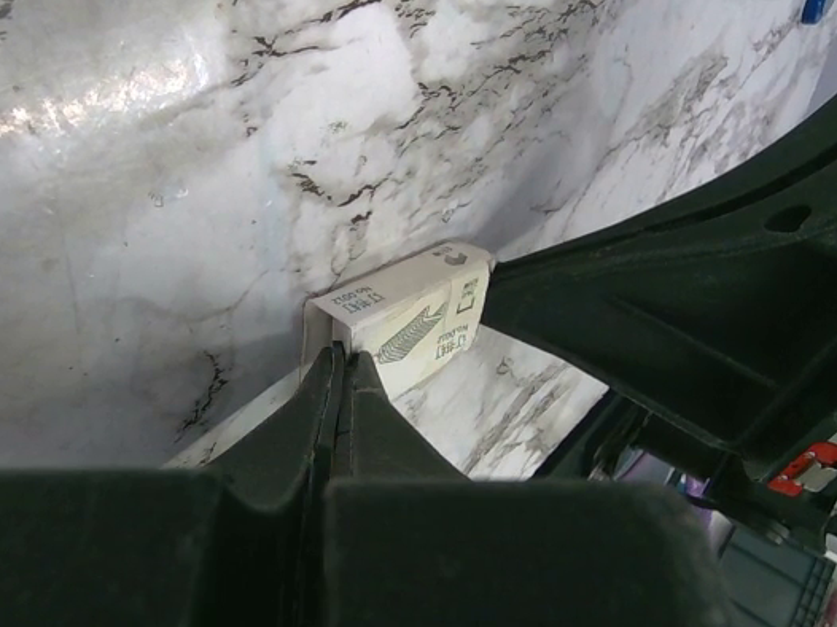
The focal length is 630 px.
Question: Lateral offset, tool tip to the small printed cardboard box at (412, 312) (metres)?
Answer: 0.016 metres to the right.

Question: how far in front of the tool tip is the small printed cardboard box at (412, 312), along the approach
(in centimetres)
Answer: 1.4 centimetres.

